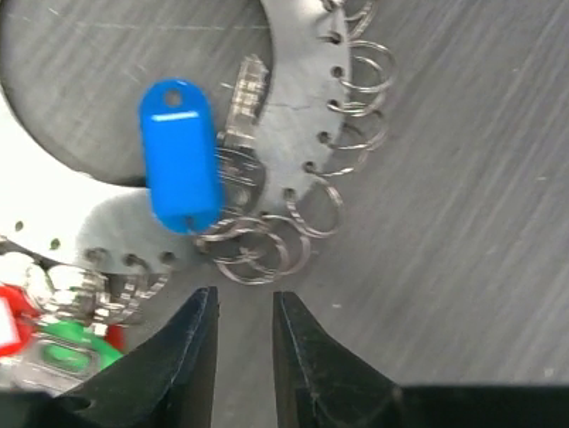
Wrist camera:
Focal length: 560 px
I need to know which is nearer the camera, point <150, 77> or point <116, 403>. Answer: Point <116, 403>.
what is distance of point <269, 74> to the camera
Give it in m. Answer: Approx. 0.191 m.
distance point <394, 148> and point <299, 0>
Give it in m. Answer: Approx. 0.061 m.
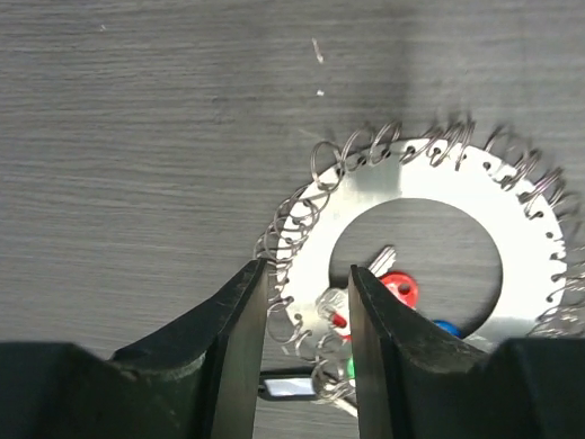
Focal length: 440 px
I need to know which is nearer the camera, point <168, 108> or point <331, 372>. Answer: Point <168, 108>.
what is distance of point <24, 285> to the camera
Give it in m. Answer: Approx. 0.287 m.
distance point <168, 108> and point <64, 306>
Give it in m. Answer: Approx. 0.156 m.
